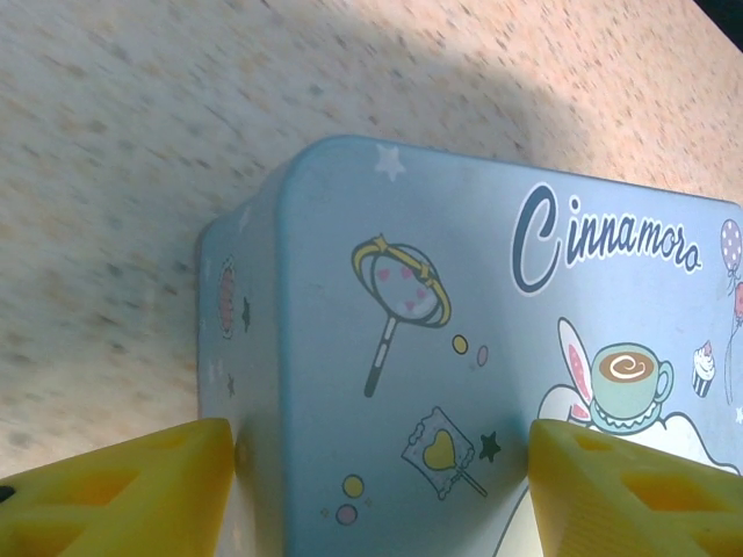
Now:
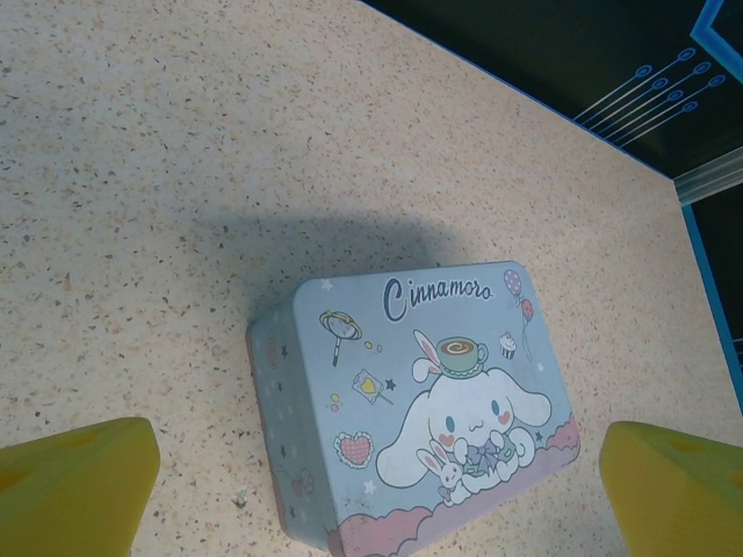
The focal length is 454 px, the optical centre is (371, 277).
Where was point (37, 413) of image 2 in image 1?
out of view
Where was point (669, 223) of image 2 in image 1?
out of view
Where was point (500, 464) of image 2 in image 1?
out of view
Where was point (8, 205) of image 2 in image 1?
out of view
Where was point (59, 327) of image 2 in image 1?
out of view
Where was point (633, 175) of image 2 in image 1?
out of view
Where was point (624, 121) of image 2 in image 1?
out of view
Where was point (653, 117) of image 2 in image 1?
out of view
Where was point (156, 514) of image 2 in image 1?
out of view
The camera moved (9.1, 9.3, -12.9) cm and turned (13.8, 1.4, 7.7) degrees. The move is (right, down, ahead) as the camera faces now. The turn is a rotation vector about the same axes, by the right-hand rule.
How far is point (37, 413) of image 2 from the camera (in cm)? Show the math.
Same point in image 1: out of view, so can't triangulate
Depth by eye ~ 20.1 cm
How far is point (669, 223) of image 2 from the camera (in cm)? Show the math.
Same point in image 1: out of view, so can't triangulate
Depth by eye ~ 64.7 cm
